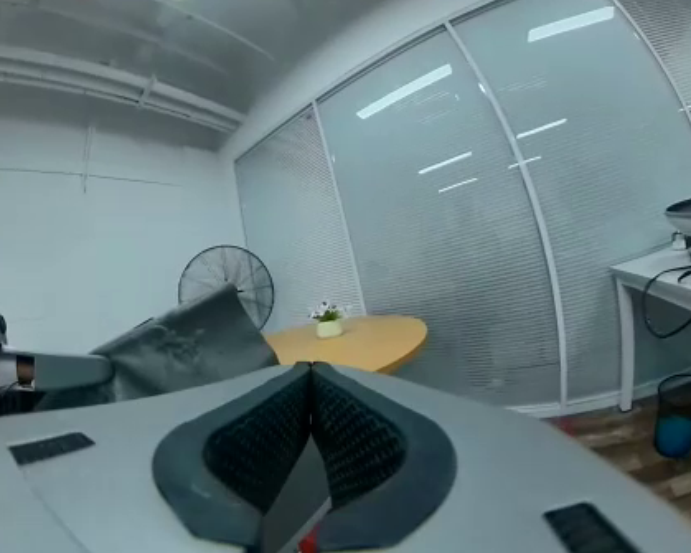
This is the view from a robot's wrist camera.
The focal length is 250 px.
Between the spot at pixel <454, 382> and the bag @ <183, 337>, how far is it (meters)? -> ~1.56 meters
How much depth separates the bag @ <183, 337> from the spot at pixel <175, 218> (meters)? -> ~1.59 meters
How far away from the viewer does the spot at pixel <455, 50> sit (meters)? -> ~1.09 meters
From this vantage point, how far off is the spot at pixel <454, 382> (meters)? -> ~1.42 meters
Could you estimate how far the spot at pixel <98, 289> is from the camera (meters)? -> ~1.27 meters
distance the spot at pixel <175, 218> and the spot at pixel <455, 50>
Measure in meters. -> ~2.46 meters
